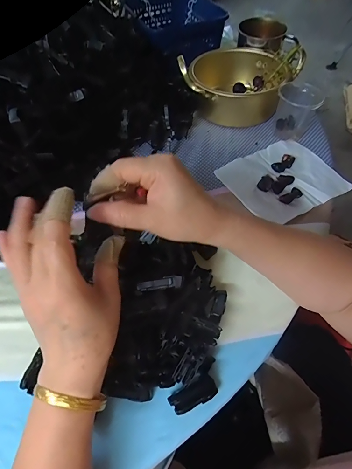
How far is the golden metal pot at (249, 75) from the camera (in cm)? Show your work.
Endpoints: (183, 78), (306, 56)
Actual span ~ 22.2 cm
Span in pixels = sqrt((306 - 183)**2 + (78 - 56)**2) = 125 px
Focal length ~ 310 px
Distance from the camera = focal length * actual span / span in pixels = 310 * 22.2 / 125 = 55.1 cm
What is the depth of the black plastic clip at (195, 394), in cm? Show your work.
Endpoints: (174, 408), (214, 382)
Actual span ~ 4.7 cm
Span in pixels = sqrt((214 - 174)**2 + (408 - 382)**2) = 48 px
Distance from the camera = focal length * actual span / span in pixels = 310 * 4.7 / 48 = 30.4 cm
